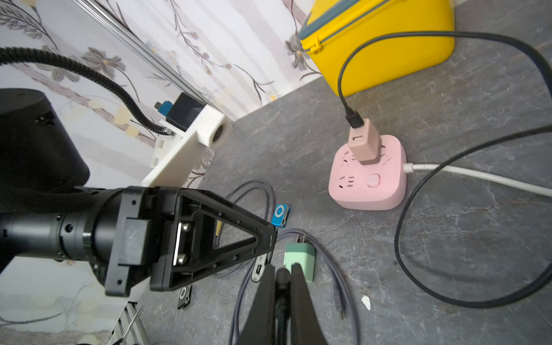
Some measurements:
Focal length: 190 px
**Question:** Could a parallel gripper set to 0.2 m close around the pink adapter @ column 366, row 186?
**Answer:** Yes.

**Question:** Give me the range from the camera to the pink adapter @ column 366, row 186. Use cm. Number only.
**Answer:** 25.5

